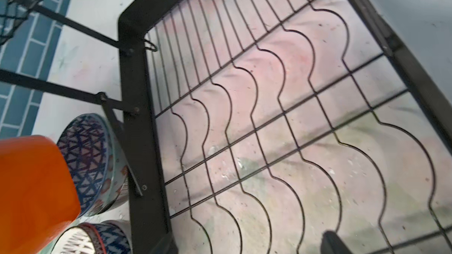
Query: Suppose two copies of the orange bowl at pixel (6, 203) slid sideways at the same speed in opposite directions. Which way, left or right, is the one that exits the photo last going?
Result: right
Query: Tapping the blue bowl at pixel (85, 153) on its left edge sends it which way, toward the centre or away from the centre of the image?
Result: toward the centre
Query: If air were blown at the blue bowl at pixel (85, 153) from the outside inward toward the photo's middle, which way would the blue bowl at pixel (85, 153) be pushed, right or left?
Result: right
